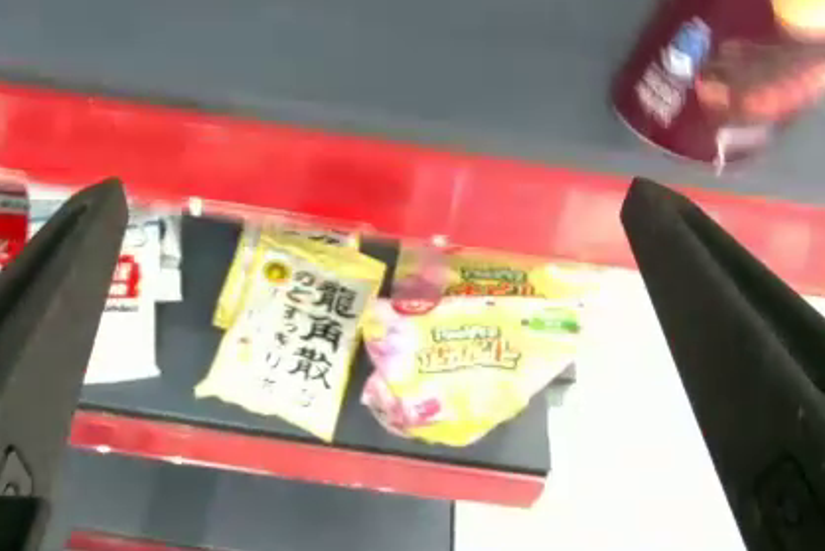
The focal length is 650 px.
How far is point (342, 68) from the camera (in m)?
0.252
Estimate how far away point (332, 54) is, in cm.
25.7
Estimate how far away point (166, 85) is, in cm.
23.6
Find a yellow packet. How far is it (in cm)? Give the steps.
Pixel: (277, 374)
Endpoints: (241, 310), (355, 349)
Apparent span = sqrt((355 - 241)^2 + (349 - 310)^2) = 120 px
Physical span: about 11.8 cm
Distance = focal length * physical span / apparent span = 650 * 11.8 / 120 = 63.9 cm
